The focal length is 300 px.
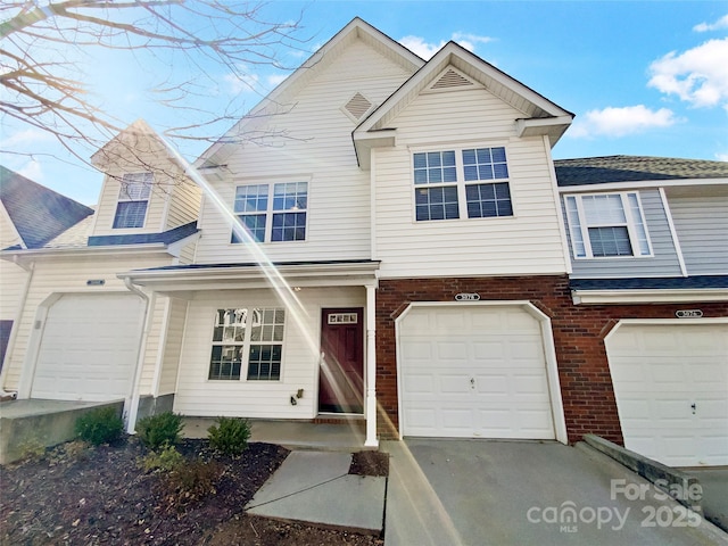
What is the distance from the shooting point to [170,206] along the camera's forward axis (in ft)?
25.4

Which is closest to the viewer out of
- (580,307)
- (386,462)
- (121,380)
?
(386,462)

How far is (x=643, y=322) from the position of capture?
511cm

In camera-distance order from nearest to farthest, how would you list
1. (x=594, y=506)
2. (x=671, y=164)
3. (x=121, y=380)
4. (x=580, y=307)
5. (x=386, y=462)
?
(x=594, y=506) → (x=386, y=462) → (x=580, y=307) → (x=121, y=380) → (x=671, y=164)

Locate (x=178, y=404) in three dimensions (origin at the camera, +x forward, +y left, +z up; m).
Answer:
(6.63, 4.18, -2.95)

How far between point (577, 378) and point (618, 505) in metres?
2.00

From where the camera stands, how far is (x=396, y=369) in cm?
533

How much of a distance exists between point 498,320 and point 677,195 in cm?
555

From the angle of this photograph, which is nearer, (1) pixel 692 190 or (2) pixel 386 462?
(2) pixel 386 462

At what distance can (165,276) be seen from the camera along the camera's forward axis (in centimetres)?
574

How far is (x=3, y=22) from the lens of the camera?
2865 mm

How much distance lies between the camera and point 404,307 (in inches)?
220

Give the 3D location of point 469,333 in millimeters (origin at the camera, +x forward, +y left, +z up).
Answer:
(5551, -1979, -1145)

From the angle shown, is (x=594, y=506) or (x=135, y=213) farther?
(x=135, y=213)

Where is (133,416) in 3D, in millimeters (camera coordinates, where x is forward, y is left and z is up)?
(5598, 4369, -2729)

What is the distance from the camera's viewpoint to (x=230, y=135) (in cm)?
772

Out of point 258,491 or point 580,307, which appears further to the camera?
point 580,307

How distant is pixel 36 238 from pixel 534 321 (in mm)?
12310

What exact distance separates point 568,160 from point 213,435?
36.7 ft

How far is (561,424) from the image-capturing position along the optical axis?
194 inches

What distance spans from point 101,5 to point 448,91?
5.89 meters

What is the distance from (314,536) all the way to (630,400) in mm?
5396

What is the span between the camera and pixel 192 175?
7.71 meters
